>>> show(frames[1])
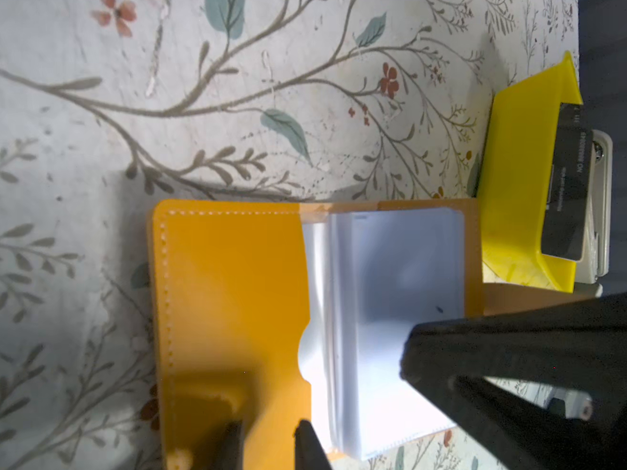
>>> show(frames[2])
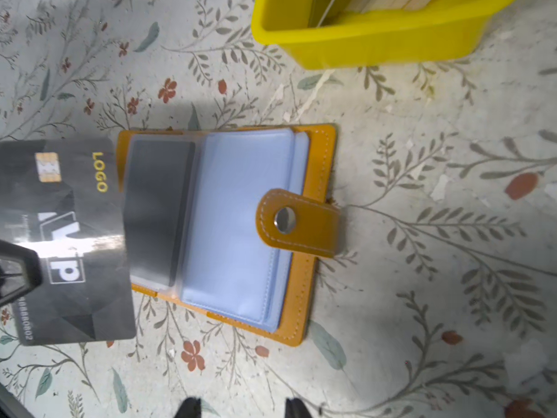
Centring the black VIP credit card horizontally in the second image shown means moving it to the right.
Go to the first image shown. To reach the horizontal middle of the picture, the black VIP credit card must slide left.
